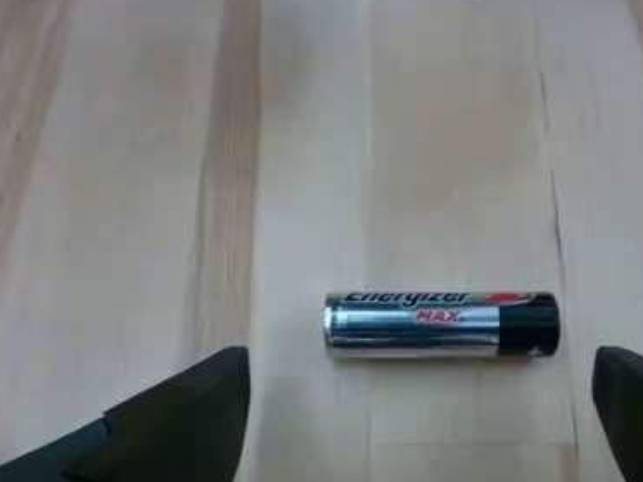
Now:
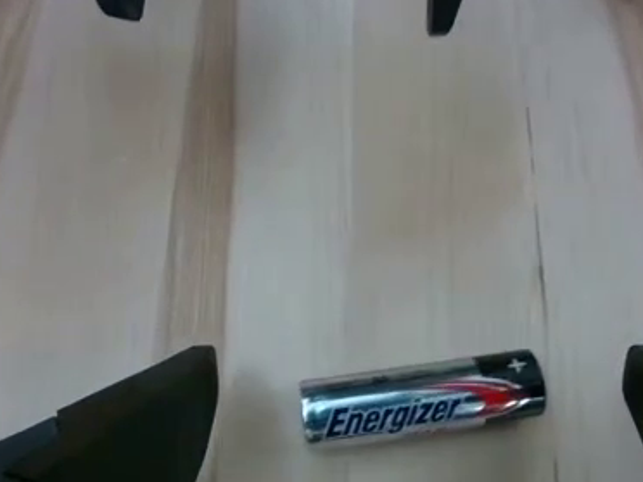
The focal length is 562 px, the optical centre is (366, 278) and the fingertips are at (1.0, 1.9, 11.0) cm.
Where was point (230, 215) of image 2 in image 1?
[256, 182]
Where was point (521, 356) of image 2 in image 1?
[537, 298]
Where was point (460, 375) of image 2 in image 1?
[477, 307]
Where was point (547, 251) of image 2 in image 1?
[562, 211]
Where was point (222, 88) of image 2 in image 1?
[247, 73]
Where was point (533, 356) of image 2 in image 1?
[550, 298]
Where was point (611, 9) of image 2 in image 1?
out of view
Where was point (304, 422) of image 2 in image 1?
[326, 328]
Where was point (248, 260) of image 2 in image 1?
[272, 219]
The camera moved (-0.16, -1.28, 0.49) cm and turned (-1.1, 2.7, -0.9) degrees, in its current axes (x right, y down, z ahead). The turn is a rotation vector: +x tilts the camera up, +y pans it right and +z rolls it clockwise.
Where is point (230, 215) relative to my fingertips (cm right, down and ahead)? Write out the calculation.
Same point in image 1: (256, 182)
Lens distortion: small
Without the rotation = (256, 182) rotated by (1.1, -2.7, 0.9) degrees = (229, 168)
Disparity in y = 168 - 215 = -47 px
Pixels from centre = 168 - 278 = -110 px
Depth = (focal length · move down - pixels from centre · move ahead) / disparity = (562 · (-1.28) - (-110) · 0.49) / (-47) = (-719.36 - (-53.9)) / (-47) = -665.46 / (-47) = 14.2 cm
Right of the camera = (x - centre x) · depth / focal length = (230 - 366) · 14.2 / 562 = -3.4 cm
Down from the camera = (y - centre y) · depth / focal length = (215 - 278) · 14.2 / 562 = -1.6 cm
Offset = (right, down, depth) - fingertips = (-3.4, -1.6, 14.2) - (1.0, 1.9, 11.0) = (-4.4, -3.5, 3.2) cm
Between the fingers? no
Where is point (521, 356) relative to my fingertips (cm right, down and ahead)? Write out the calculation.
Same point in image 1: (537, 298)
Lens distortion: small
Without the rotation = (537, 298) rotated by (1.1, -2.7, 0.9) degrees = (508, 289)
Disparity in y = 289 - 356 = -67 px
Pixels from centre = 289 - 278 = 11 px
Depth = (focal length · move down - pixels from centre · move ahead) / disparity = (562 · (-1.28) - 11 · 0.49) / (-67) = (-719.36 - 5.39) / (-67) = -724.75 / (-67) = 10.8 cm
Right of the camera = (x - centre x) · depth / focal length = (521 - 366) · 10.8 / 562 = 3.0 cm
Down from the camera = (y - centre y) · depth / focal length = (356 - 278) · 10.8 / 562 = 1.5 cm
Offset = (right, down, depth) - fingertips = (3.0, 1.5, 10.8) - (1.0, 1.9, 11.0) = (2.0, -0.4, -0.2) cm
Between the fingers? yes
